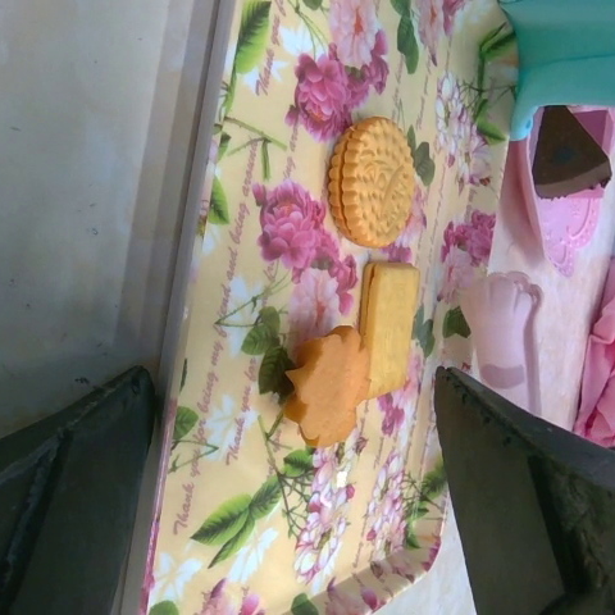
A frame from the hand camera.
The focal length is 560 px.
Prompt: From the camera's perspective, if the gripper moves sideways to knock the yellow snack at column 390, row 278 aside, is the gripper side farthest from the yellow snack at column 390, row 278 its left or right?
Response: Left.

Prompt: For 'the gripper does not have the yellow snack at column 390, row 278 on its ___ side' to be inaccurate in the camera view, which word goes in the blank, right or left?
Response: Right.

